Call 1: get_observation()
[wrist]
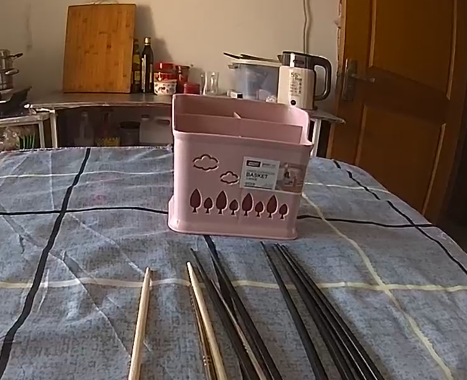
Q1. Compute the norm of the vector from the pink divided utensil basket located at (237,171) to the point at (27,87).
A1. roughly 1.43 m

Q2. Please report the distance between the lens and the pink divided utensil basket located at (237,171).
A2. roughly 0.40 m

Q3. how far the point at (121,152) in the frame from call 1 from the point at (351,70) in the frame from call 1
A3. roughly 1.22 m

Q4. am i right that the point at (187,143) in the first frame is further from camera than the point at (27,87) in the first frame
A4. no

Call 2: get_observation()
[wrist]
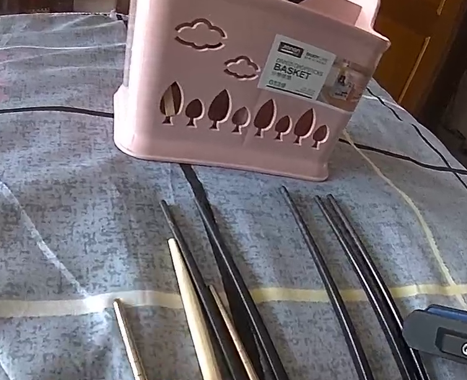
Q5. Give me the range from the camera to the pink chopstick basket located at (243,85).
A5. roughly 0.21 m

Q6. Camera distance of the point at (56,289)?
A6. roughly 0.13 m

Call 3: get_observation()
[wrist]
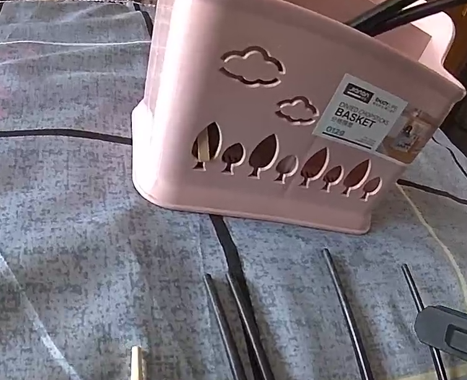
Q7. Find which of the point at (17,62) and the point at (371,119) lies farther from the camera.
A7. the point at (17,62)

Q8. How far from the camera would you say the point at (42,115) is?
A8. roughly 0.21 m

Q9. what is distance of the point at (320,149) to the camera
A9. roughly 0.18 m

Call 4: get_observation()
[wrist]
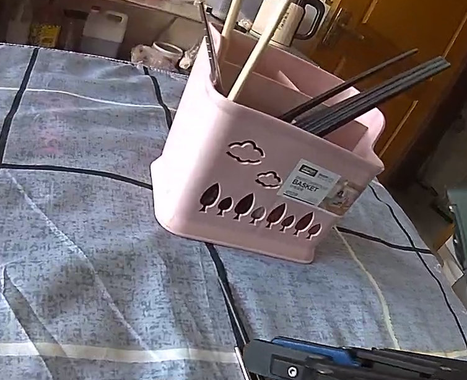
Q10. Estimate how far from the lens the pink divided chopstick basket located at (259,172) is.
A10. roughly 0.26 m

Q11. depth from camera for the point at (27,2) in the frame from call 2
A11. roughly 1.17 m

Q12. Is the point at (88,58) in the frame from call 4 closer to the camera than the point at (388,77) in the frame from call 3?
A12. no

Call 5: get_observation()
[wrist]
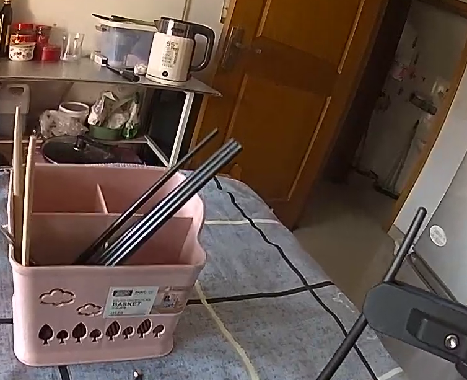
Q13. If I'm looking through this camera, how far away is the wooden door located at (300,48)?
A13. roughly 1.60 m

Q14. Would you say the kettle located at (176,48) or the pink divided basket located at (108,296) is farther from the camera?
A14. the kettle

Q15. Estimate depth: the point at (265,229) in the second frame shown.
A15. roughly 0.20 m

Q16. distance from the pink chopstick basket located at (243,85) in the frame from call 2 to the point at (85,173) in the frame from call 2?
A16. roughly 0.10 m

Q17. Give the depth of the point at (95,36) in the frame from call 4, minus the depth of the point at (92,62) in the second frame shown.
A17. 1.05 m

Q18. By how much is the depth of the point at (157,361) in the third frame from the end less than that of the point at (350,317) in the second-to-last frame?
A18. 0.18 m

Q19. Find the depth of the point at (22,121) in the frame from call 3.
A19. roughly 0.20 m

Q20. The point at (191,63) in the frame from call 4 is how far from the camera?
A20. roughly 1.51 m

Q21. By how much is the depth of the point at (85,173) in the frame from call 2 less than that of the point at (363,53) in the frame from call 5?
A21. 1.59 m

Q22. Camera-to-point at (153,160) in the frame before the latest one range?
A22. roughly 0.34 m

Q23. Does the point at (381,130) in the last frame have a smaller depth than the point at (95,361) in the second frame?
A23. no

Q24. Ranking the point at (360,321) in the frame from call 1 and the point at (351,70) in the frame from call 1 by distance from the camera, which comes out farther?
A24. the point at (351,70) in the frame from call 1

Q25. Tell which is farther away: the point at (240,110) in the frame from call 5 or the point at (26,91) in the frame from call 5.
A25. the point at (240,110) in the frame from call 5

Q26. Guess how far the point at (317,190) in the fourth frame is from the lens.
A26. roughly 0.28 m

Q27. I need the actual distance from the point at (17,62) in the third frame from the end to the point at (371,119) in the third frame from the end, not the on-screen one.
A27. roughly 0.24 m

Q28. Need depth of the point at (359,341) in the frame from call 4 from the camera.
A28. roughly 0.28 m

